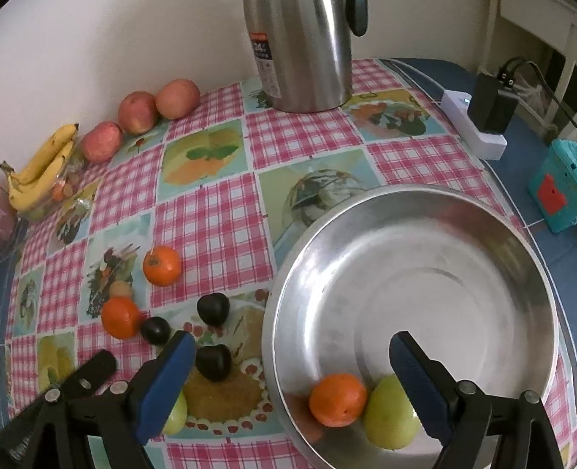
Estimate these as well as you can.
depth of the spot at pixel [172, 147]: 323 mm.
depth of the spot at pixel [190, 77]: 372 mm.
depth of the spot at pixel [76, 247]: 273 mm.
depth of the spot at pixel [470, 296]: 168 mm.
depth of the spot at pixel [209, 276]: 216 mm.
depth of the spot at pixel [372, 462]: 113 mm.
